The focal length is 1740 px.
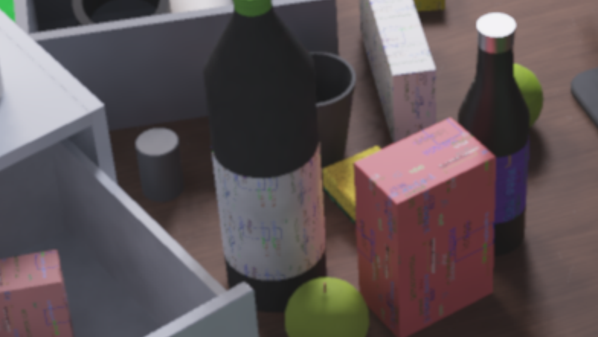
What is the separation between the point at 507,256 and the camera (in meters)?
1.528

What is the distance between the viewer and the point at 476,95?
4.701 ft

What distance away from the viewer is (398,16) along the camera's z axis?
1652 millimetres

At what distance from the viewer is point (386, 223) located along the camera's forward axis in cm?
138.8

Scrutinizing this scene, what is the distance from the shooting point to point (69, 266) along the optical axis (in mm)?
1525

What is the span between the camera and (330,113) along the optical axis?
1576mm

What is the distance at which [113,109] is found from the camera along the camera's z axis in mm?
1671

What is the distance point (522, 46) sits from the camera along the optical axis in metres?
1.751

